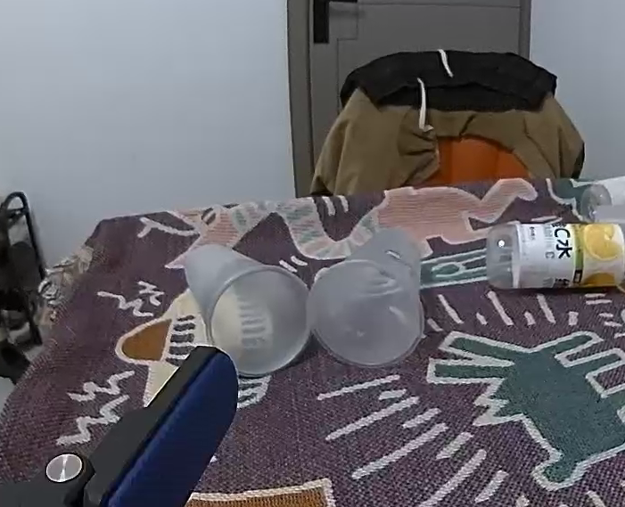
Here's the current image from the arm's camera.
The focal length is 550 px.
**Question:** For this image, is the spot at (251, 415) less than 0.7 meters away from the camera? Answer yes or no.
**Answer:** yes

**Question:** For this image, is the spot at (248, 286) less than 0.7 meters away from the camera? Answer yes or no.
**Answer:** yes

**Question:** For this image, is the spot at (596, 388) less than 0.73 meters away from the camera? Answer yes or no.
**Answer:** yes

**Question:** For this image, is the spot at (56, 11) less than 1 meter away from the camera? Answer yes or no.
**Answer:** no

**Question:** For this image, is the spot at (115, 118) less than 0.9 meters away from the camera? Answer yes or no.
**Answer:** no

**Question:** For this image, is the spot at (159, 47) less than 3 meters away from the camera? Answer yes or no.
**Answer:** yes

